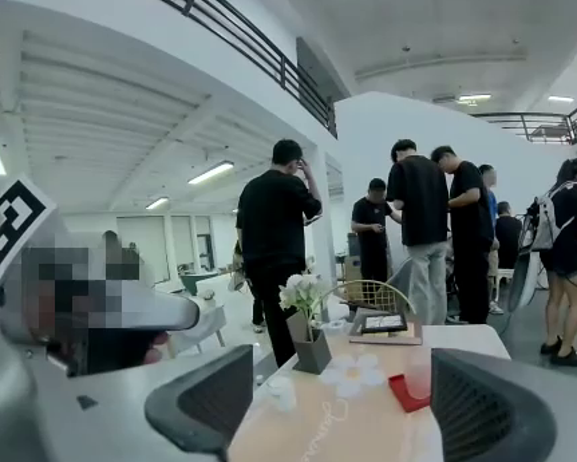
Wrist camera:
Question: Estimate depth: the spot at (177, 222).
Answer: 519.5 centimeters

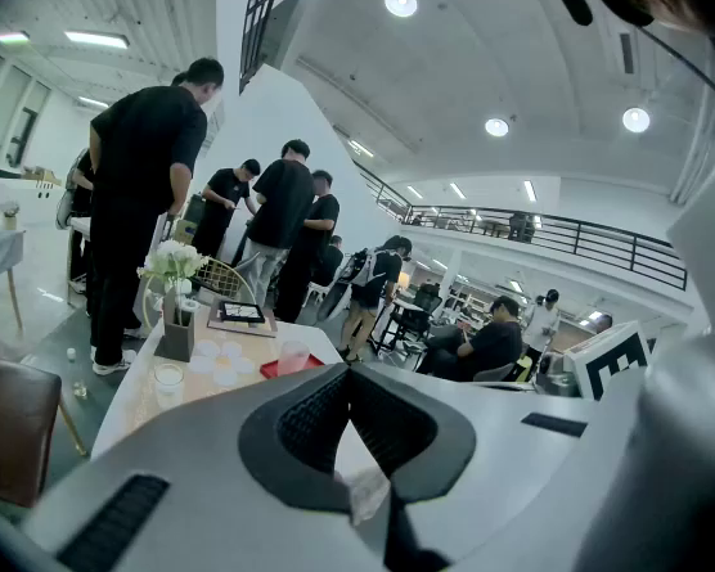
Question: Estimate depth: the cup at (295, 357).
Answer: 47.3 centimeters

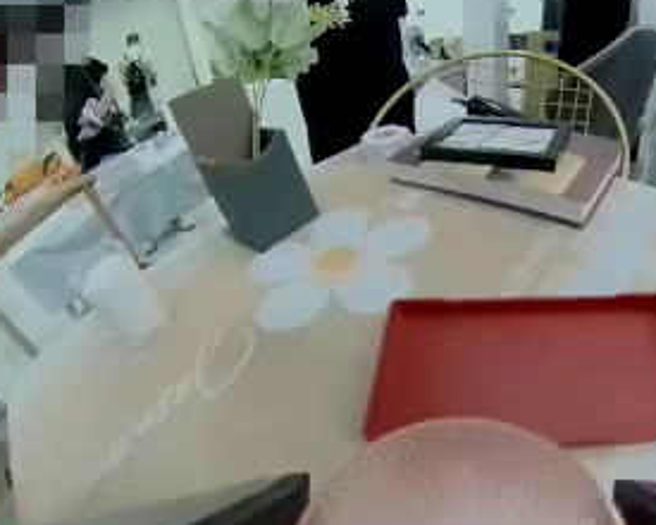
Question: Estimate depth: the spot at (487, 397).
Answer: 17.8 centimeters

